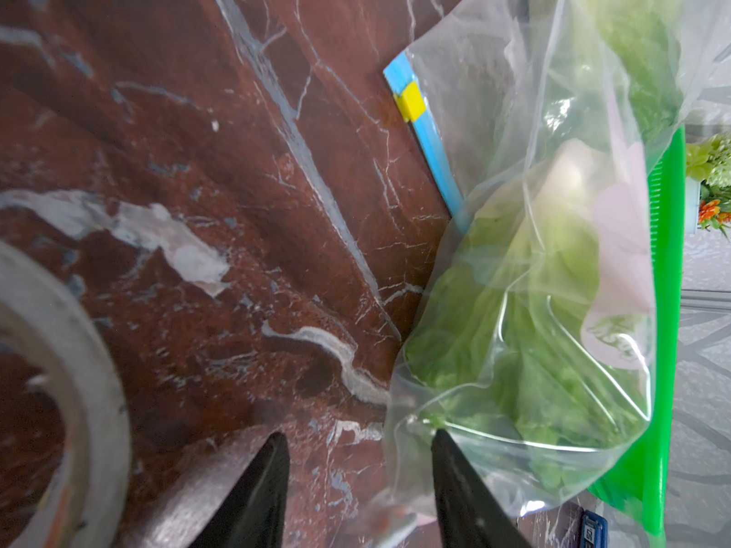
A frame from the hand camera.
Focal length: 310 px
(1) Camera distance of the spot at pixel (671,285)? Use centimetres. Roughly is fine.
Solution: About 24 cm
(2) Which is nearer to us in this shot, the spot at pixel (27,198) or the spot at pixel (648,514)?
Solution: The spot at pixel (27,198)
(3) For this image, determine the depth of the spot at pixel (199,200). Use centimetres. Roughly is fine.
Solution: About 9 cm
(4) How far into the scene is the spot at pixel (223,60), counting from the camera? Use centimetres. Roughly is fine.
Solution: About 9 cm
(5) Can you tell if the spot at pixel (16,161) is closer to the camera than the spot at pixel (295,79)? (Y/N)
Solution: Y
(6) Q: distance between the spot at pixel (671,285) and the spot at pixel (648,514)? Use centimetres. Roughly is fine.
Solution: About 15 cm
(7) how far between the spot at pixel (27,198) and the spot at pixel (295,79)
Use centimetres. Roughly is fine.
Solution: About 8 cm
